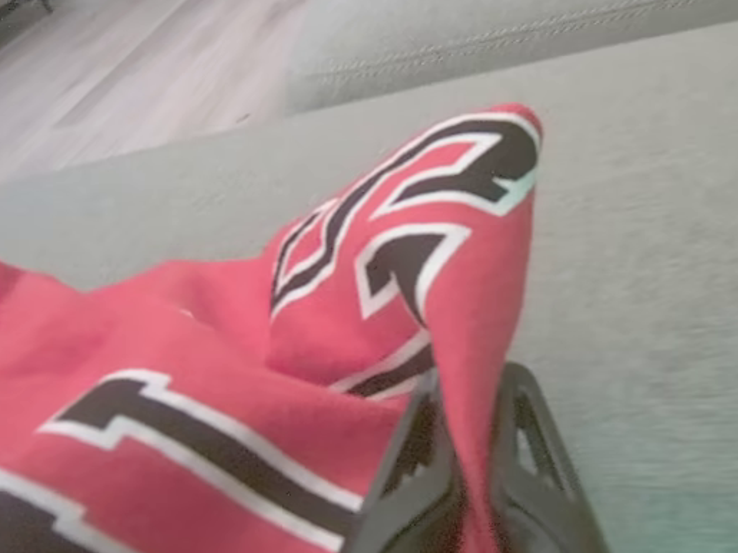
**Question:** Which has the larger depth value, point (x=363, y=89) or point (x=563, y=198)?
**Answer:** point (x=363, y=89)

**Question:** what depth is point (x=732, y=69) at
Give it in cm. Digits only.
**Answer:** 25.4

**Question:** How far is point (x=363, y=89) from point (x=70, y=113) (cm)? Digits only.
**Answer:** 148.0

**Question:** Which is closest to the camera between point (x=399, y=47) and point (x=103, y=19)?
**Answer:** point (x=399, y=47)

